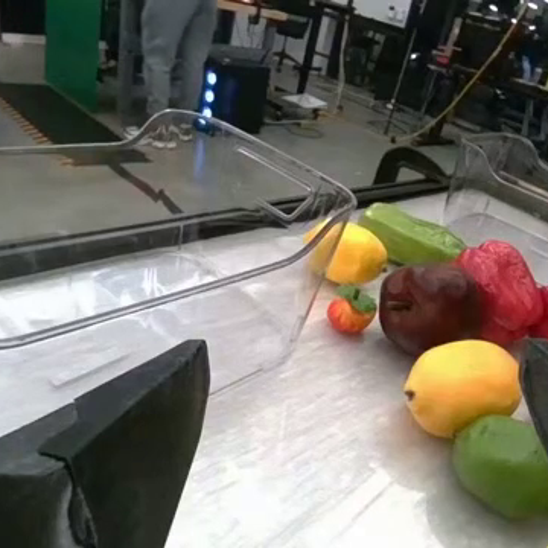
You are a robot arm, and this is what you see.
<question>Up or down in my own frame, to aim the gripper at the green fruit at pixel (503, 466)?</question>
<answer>Down</answer>
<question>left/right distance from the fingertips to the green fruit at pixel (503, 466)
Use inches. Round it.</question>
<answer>Right 3 inches</answer>
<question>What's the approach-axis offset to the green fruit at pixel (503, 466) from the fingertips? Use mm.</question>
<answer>96 millimetres</answer>
